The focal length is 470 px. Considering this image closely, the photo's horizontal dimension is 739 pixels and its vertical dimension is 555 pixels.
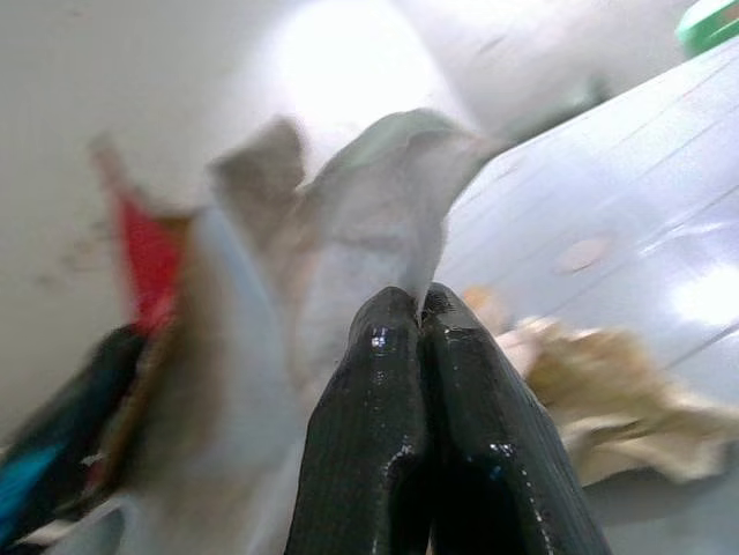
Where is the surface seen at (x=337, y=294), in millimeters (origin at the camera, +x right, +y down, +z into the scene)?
(-8, 6, 119)

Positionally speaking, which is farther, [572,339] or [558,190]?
[558,190]

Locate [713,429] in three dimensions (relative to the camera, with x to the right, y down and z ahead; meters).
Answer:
(0.131, 0.060, 0.179)

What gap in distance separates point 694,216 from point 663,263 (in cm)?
5.0

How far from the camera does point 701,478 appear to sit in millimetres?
177

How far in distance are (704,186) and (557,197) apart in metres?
0.184

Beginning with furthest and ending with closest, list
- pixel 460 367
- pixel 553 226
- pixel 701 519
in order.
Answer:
pixel 553 226 > pixel 701 519 > pixel 460 367

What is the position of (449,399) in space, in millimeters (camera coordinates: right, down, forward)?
(10, 17, 61)

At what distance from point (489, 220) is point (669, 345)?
39.3cm

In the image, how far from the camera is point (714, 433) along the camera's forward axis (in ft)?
0.584

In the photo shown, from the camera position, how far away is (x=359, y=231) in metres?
0.119

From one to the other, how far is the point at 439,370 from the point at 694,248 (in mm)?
305

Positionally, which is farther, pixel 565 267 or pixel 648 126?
pixel 648 126

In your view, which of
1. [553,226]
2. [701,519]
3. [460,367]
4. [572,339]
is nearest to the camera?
[460,367]

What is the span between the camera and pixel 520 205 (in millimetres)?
585

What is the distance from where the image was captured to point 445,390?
2.42 inches

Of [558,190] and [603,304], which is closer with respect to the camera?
[603,304]

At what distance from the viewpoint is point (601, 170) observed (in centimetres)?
50.2

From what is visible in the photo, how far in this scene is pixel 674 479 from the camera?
18.3 centimetres

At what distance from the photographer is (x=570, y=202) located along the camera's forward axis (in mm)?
486

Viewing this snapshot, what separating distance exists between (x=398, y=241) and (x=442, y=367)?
0.156ft

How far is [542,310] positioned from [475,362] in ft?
1.037

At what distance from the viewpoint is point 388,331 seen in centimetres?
7.0
